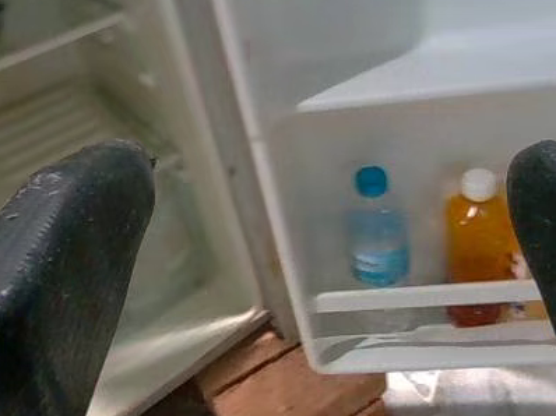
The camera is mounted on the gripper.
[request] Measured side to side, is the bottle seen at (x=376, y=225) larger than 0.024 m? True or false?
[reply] True
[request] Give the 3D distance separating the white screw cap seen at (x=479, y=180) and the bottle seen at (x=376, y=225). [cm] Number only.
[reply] 10.2
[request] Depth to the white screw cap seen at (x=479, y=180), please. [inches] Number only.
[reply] 20.0
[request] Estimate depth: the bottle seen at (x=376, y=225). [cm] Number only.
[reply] 53.0
